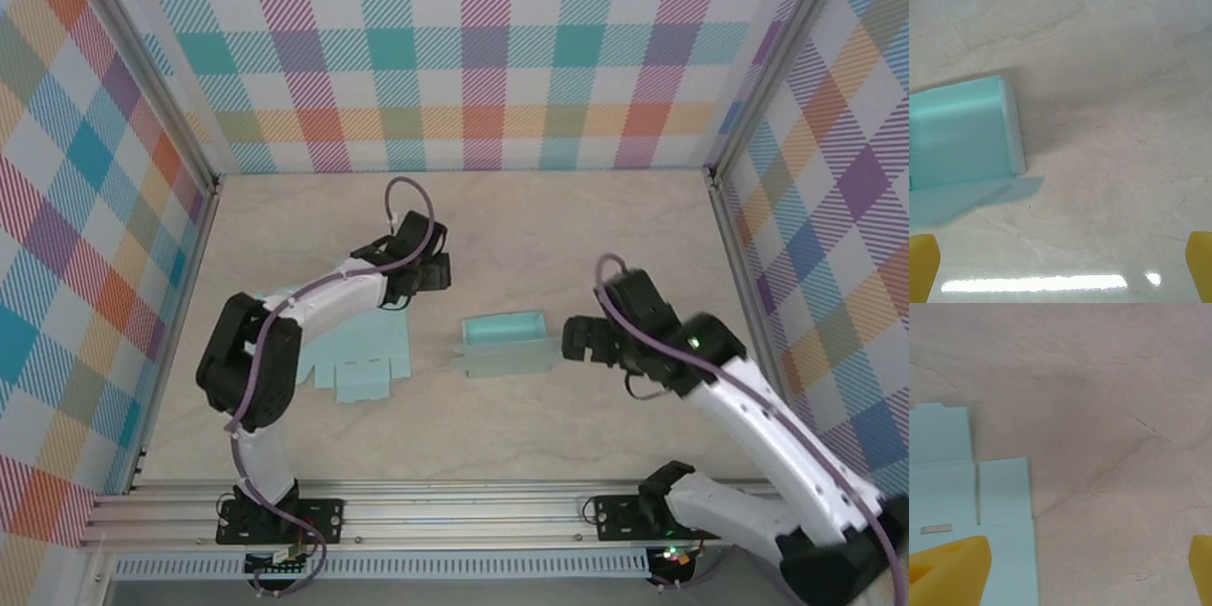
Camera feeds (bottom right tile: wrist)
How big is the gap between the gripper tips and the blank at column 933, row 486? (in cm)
It's 13.8 cm.
